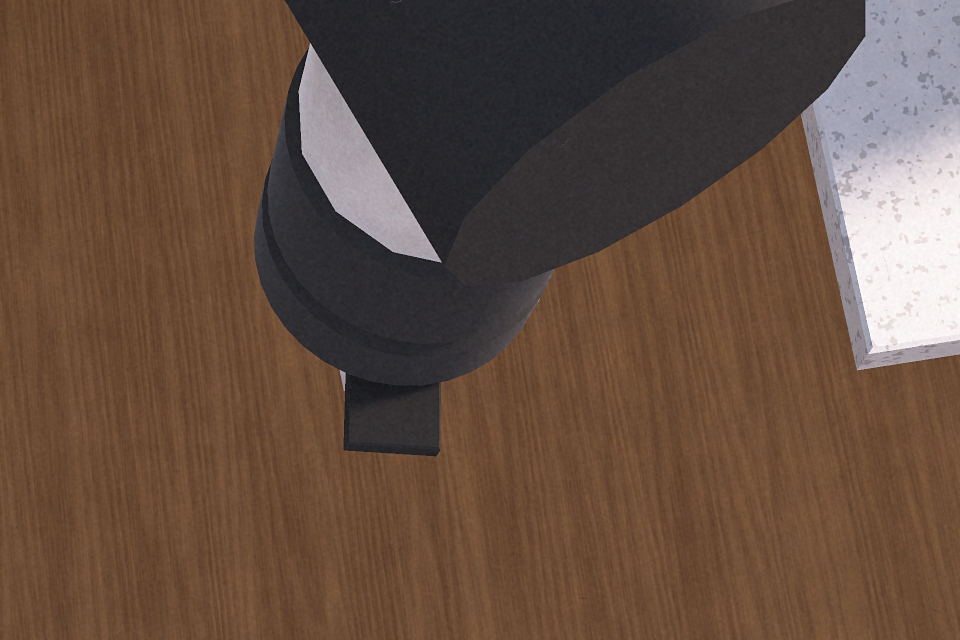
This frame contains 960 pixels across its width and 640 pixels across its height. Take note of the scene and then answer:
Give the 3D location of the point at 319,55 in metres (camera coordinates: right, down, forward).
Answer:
(-0.028, -0.046, 0.329)

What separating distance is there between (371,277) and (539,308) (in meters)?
1.246

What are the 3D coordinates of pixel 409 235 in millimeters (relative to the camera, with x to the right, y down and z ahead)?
(-14, -17, 378)

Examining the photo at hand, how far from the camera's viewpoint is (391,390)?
1.469 ft

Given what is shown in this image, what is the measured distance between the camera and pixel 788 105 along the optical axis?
343mm

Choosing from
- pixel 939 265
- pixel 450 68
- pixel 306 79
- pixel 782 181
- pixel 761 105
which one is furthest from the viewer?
pixel 782 181

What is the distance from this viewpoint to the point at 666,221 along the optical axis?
165.9 cm

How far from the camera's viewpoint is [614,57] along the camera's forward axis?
0.935ft

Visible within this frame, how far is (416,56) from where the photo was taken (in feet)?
0.991

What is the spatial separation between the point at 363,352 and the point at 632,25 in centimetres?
16.0

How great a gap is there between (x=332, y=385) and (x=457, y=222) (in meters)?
1.324

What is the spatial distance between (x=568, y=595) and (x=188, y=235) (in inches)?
17.91

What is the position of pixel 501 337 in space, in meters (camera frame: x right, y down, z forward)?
(0.005, 0.004, 0.436)

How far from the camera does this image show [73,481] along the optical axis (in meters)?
1.602

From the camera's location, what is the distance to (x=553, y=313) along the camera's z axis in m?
1.637

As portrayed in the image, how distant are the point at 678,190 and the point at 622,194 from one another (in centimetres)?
2.1

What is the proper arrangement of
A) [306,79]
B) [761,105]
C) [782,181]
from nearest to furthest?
[761,105] → [306,79] → [782,181]

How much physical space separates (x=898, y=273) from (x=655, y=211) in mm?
447

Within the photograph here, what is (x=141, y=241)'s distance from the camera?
1.661 meters

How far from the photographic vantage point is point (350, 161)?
367 millimetres

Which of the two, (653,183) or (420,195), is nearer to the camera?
(420,195)

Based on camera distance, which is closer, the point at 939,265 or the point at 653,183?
the point at 653,183

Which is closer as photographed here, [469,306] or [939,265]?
[469,306]
